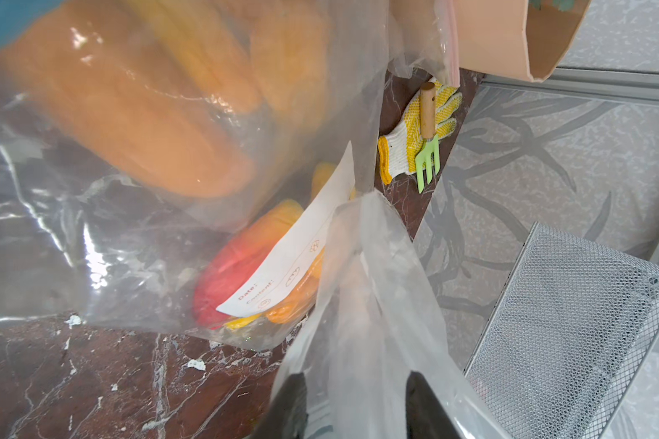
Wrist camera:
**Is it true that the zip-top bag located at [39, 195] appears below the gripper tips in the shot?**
no

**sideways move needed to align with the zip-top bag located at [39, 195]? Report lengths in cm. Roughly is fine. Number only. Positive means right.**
-20

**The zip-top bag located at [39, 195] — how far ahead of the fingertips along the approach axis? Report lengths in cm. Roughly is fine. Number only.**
11

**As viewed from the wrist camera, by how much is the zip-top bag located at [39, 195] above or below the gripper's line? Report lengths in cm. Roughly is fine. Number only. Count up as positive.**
2

